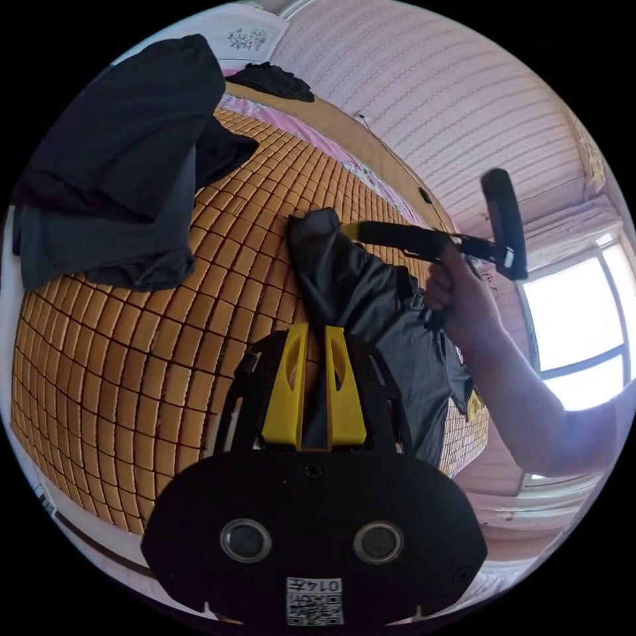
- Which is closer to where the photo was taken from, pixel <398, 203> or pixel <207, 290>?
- pixel <207, 290>
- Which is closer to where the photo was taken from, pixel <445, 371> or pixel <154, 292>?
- pixel <154, 292>
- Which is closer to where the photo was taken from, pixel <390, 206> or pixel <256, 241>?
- pixel <256, 241>
